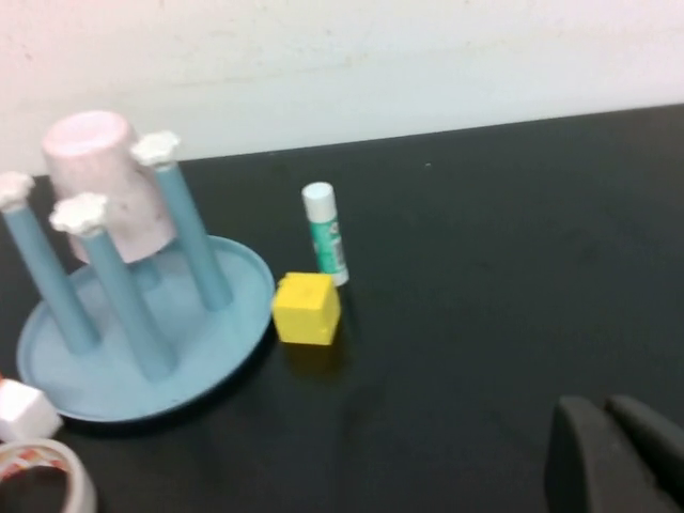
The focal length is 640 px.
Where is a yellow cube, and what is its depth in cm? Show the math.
Position in the image: (307, 299)
Edge pixels: (304, 344), (308, 274)
Span in the image = √((308 − 304)² + (344 − 274)²) = 70 px
Actual span ≈ 4.0 cm
Distance = focal length × actual span ÷ span in the image = 640 × 4.0 ÷ 70 = 36.6 cm
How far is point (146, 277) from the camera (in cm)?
41.5
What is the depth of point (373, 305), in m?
0.387
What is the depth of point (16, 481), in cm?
32.8
